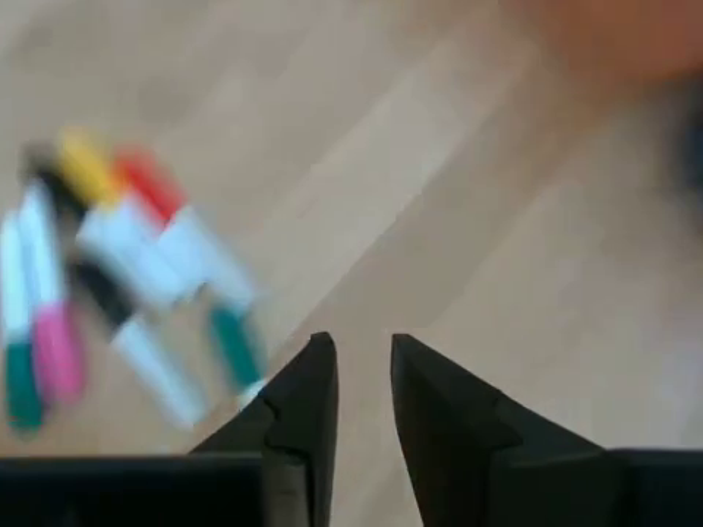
Distance, the spot at pixel 107,204 to the spot at pixel 589,412 in mm?
~243 mm

How far away does the spot at pixel 300,126 sit from the point where this was shot in mm?
~223 mm

What's the distance to the spot at pixel 239,63 from the camera position in mm?
~220 mm

Would the spot at pixel 589,412 be farther from the viewpoint than the spot at pixel 467,376? Yes or no?
yes

Estimate the camera's range to the spot at pixel 78,362. (in mm)
~183 mm

Estimate the distance between the camera and the spot at pixel 107,204. (in mm)
~194 mm

